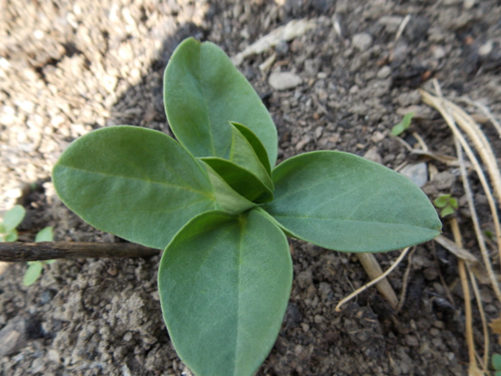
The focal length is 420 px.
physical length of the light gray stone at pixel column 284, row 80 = 1 centimetre
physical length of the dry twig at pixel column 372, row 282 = 3 centimetres
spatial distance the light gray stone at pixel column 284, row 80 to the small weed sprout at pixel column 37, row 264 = 10 centimetres
